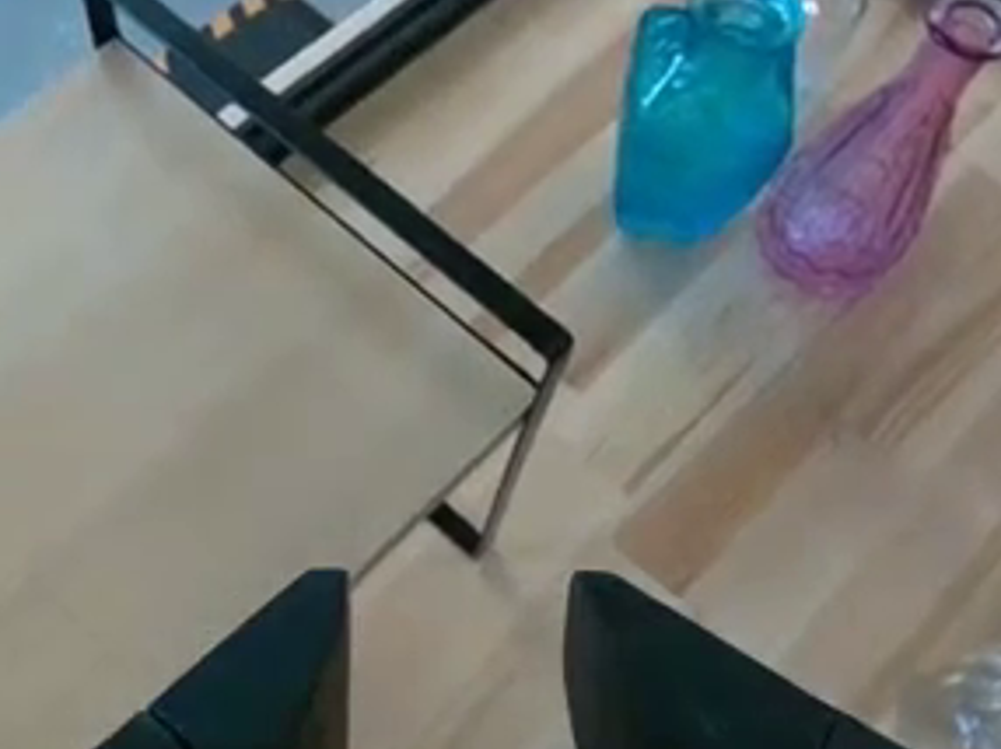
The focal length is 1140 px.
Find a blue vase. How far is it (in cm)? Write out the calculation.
Location: (701, 148)
Edges: (625, 98), (792, 114)
Span in pixels = √((792 - 625)² + (114 - 98)²) = 168 px
True span ≈ 6.8 cm
Depth = focal length · true span / span in pixels = 1140 · 6.8 / 168 = 46.1 cm
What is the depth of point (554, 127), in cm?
57.5
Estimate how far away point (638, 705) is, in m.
0.085
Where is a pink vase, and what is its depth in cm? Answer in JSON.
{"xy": [848, 194], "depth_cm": 49.4}
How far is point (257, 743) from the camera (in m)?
0.070
